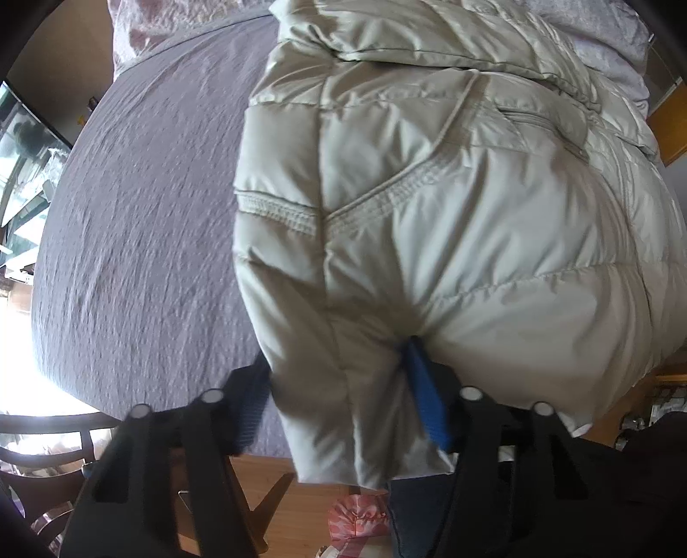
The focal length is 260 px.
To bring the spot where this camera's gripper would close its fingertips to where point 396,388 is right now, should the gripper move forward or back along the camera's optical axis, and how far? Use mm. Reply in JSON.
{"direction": "back", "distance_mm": 29}

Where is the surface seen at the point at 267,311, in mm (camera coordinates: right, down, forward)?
(-30, 13, 100)

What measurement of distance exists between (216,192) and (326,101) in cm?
9.1

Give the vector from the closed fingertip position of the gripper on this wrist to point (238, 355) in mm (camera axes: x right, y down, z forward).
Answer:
(-58, 8, 5)

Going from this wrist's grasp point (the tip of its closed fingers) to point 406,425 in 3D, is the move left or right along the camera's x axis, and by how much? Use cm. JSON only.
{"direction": "right", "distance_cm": 2.7}

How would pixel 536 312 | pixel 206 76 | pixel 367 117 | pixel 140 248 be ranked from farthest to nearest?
1. pixel 206 76
2. pixel 140 248
3. pixel 367 117
4. pixel 536 312

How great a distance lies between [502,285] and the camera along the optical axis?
0.097 m

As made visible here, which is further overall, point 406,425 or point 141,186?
point 141,186

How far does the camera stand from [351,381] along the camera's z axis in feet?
0.320

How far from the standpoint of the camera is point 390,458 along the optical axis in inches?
3.68

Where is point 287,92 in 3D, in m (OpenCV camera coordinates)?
(-0.034, -0.115, 0.129)

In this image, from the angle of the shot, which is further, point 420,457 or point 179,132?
point 179,132

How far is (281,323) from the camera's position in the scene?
98 millimetres

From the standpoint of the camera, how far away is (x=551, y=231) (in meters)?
0.092

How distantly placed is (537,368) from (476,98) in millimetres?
148

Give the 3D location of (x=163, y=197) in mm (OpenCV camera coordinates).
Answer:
(-130, -60, 153)

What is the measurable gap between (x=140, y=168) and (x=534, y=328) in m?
0.287

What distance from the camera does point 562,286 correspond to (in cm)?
8.8

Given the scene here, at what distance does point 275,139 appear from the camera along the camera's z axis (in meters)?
0.120

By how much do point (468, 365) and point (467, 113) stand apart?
0.127 meters

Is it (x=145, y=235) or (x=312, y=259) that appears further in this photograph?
(x=145, y=235)

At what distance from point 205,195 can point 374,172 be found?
116 mm

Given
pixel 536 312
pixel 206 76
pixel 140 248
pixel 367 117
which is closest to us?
pixel 536 312

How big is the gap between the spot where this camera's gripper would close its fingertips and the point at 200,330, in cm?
8.5

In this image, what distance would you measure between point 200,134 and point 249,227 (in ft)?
0.411

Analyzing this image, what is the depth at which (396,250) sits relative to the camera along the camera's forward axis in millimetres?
106

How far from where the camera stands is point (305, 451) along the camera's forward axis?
9.3 cm
